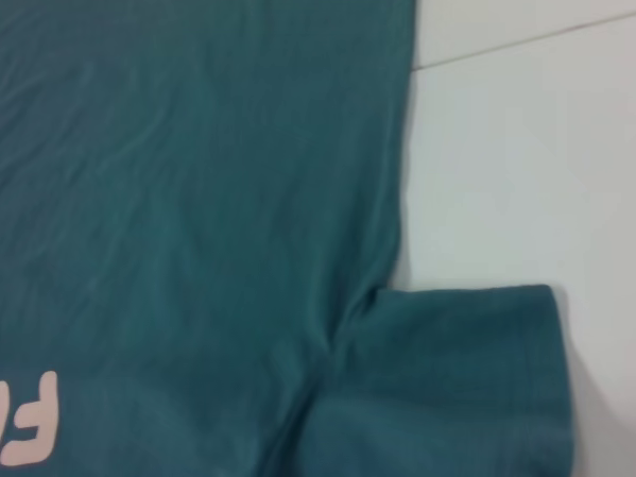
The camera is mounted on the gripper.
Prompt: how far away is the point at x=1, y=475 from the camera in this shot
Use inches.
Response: approximately 13.1 in

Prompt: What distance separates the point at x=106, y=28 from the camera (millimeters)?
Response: approximately 538 mm

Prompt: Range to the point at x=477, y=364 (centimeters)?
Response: approximately 26.0 cm

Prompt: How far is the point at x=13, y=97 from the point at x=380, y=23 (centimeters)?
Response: approximately 32.0 cm

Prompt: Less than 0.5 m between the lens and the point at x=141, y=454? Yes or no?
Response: yes

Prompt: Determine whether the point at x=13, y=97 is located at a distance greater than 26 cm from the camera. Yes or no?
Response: yes

